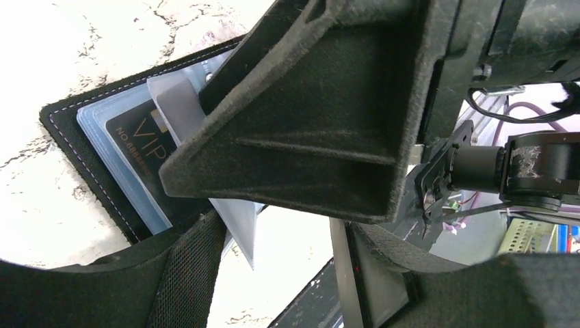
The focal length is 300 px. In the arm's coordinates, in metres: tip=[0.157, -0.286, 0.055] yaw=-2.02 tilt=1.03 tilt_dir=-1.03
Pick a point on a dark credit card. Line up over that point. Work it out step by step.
Dark credit card: pixel (137, 130)
Where the gripper would land: (229, 193)
Error right in the picture ≈ -0.053 m
Error up in the picture ≈ 0.037 m
Picture right, in the arm's axes = (cos(yaw), sin(yaw)) = (cos(-2.02), sin(-2.02)) = (-0.434, -0.901)
Picture up, in the arm's axes = (-sin(yaw), cos(yaw)) = (0.901, -0.434)
Move = error right · picture right + error up · picture up = -0.053 · (-0.434, -0.901) + 0.037 · (0.901, -0.434) = (0.056, 0.032) m
Target = tip + move = (0.157, -0.286) + (0.056, 0.032) = (0.213, -0.254) m
Length of the move = √(0.056² + 0.032²) = 0.064 m
Lined up to begin with (within 0.02 m)? 0.064 ≥ 0.02, so no
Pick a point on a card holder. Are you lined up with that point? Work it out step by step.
Card holder: pixel (59, 113)
Where the gripper would land: (229, 193)
Error right in the picture ≈ -0.082 m
Error up in the picture ≈ 0.043 m
Picture right, in the arm's axes = (cos(yaw), sin(yaw)) = (cos(-2.02), sin(-2.02)) = (-0.434, -0.901)
Picture up, in the arm's axes = (-sin(yaw), cos(yaw)) = (0.901, -0.434)
Move = error right · picture right + error up · picture up = -0.082 · (-0.434, -0.901) + 0.043 · (0.901, -0.434) = (0.074, 0.055) m
Target = tip + move = (0.157, -0.286) + (0.074, 0.055) = (0.231, -0.231) m
Length of the move = √(0.074² + 0.055²) = 0.092 m
Lined up (within 0.02 m)? 0.092 ≥ 0.02, so no
